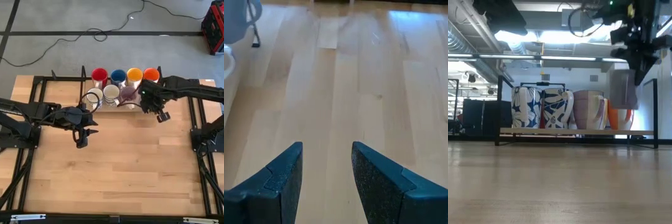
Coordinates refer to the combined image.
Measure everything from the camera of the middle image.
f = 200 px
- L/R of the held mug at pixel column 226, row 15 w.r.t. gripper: left
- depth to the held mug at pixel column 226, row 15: 30.5cm
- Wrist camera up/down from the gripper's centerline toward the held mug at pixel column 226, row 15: up
